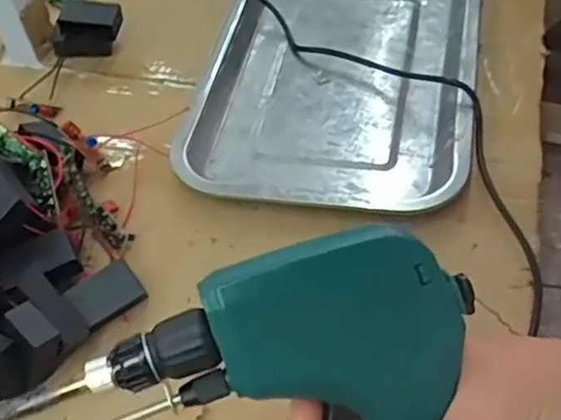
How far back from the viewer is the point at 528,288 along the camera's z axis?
1.297 feet

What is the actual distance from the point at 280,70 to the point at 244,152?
9.2 centimetres

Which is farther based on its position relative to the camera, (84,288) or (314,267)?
(84,288)

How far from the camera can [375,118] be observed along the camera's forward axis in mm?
499

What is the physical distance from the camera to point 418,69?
550 millimetres

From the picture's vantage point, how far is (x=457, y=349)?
23.7 centimetres

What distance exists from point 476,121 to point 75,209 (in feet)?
0.966

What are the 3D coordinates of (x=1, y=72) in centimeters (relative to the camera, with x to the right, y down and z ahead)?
(-25.2, -12.3, 58.6)

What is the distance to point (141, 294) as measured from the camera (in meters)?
0.404

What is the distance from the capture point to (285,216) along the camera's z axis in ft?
1.458

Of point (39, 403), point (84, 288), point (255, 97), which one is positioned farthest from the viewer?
point (255, 97)

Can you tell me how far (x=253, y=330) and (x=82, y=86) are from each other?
40.4 cm

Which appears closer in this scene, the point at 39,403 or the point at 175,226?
the point at 39,403

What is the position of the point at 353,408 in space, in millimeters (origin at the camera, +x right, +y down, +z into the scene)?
(27, 74, 233)

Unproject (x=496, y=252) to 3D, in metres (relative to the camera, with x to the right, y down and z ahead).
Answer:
(0.141, 0.028, 0.414)

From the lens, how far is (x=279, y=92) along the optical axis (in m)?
0.527

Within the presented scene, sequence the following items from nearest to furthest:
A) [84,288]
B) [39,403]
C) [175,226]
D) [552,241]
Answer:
1. [39,403]
2. [84,288]
3. [175,226]
4. [552,241]

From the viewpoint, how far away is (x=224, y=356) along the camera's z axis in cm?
21.8

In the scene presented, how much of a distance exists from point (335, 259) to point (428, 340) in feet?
0.165

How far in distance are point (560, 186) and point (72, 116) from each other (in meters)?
1.340

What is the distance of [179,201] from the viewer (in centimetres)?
46.8

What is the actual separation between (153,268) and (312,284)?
23.3 centimetres

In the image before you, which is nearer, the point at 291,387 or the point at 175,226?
the point at 291,387
